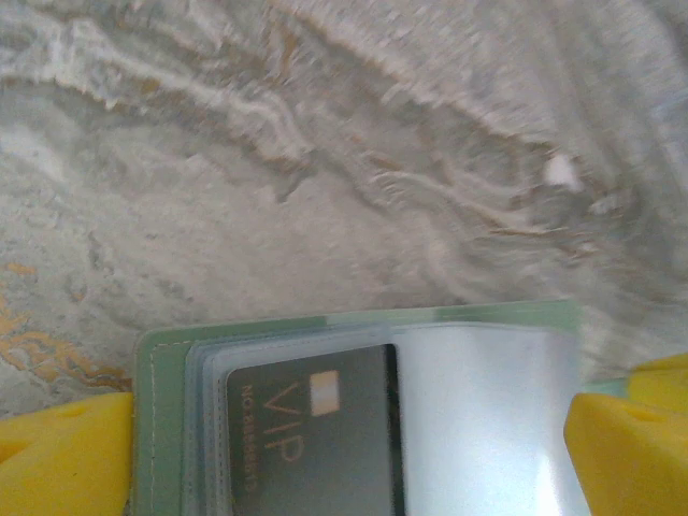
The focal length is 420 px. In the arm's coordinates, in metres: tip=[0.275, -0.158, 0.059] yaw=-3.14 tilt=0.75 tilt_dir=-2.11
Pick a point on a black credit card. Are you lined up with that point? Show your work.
Black credit card: at (313, 431)
Spot straight below the gripper: (327, 405)
Error right in the image ≈ -0.003 m
Error up in the image ≈ -0.006 m
Image right, in the arm's axes = (cos(yaw), sin(yaw)) = (cos(-3.14), sin(-3.14)) = (-1.000, -0.002)
Image up, in the arm's axes = (-sin(yaw), cos(yaw)) = (0.002, -1.000)
Move = error right × image right + error up × image up = -0.003 × (-1.000, -0.002) + (-0.006) × (0.002, -1.000) = (0.003, 0.006) m
Target = tip + move = (0.275, -0.158) + (0.003, 0.006) = (0.278, -0.152) m
Length of the move = √(0.003² + 0.006²) = 0.007 m
Lined up (within 0.02 m)? 0.007 < 0.02, so yes
